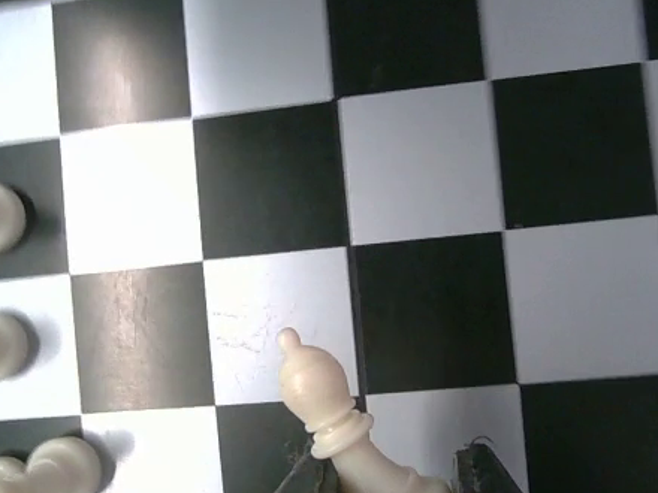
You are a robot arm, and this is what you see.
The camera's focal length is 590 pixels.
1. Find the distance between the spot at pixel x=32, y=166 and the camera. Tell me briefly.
Around 5.5 inches.
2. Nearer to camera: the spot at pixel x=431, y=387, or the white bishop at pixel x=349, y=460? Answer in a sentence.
That's the white bishop at pixel x=349, y=460.
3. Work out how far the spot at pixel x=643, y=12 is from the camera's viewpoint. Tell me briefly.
About 4.5 inches from the camera.
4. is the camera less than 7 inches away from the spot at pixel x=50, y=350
yep
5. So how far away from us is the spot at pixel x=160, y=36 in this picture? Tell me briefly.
5.4 inches.
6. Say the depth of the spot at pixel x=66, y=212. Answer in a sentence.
It's 5.4 inches away.
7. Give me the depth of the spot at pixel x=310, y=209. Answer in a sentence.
Its depth is about 5.0 inches.
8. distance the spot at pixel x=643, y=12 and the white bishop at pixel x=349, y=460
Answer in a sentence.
I'd say 4.1 inches.
